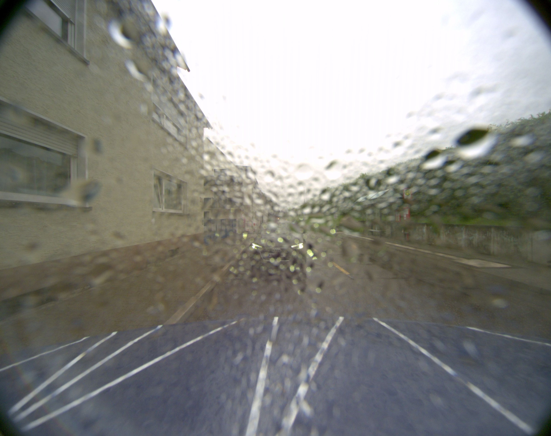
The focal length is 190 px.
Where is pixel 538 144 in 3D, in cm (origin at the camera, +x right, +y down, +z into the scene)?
(908, -262, 671)

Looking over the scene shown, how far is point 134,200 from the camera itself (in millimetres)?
5182

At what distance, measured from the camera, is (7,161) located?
3.04 metres

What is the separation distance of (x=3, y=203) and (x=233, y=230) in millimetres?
15574

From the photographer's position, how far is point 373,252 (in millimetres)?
9440

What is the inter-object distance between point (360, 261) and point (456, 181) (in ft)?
24.7

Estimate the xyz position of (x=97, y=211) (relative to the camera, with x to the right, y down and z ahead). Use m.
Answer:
(-3.78, -0.19, 4.08)

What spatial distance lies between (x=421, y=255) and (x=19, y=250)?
10719 mm

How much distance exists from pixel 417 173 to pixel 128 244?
15.3m

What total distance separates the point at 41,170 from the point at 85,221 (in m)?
1.12

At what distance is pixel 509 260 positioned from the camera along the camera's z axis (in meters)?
6.20

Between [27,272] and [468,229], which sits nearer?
[27,272]

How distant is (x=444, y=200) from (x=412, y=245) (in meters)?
3.39

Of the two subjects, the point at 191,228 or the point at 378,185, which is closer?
the point at 191,228

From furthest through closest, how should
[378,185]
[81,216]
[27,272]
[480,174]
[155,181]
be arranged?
1. [378,185]
2. [480,174]
3. [155,181]
4. [81,216]
5. [27,272]

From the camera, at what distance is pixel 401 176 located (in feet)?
47.1

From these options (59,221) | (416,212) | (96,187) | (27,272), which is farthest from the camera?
(416,212)

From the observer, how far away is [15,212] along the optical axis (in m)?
2.93

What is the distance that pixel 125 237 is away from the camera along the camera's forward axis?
15.9ft

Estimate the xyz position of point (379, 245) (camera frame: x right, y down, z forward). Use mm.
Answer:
(5572, 1388, 10421)

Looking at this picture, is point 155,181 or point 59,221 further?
point 155,181

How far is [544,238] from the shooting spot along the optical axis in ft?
17.8

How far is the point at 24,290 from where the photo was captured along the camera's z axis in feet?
9.35
